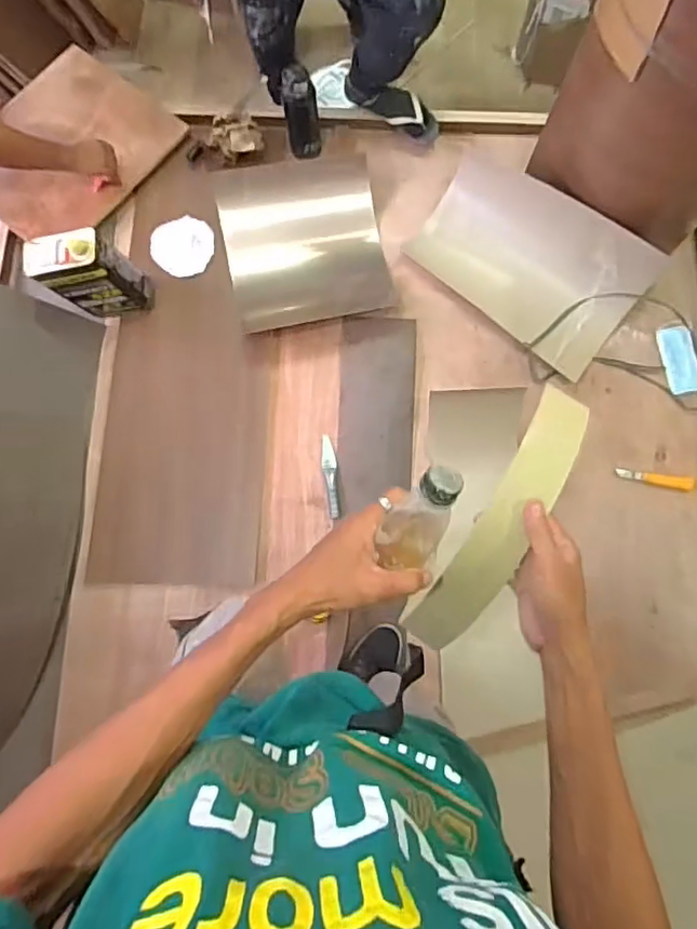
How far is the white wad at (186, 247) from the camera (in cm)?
174.5
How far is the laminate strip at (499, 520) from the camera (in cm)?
61.2
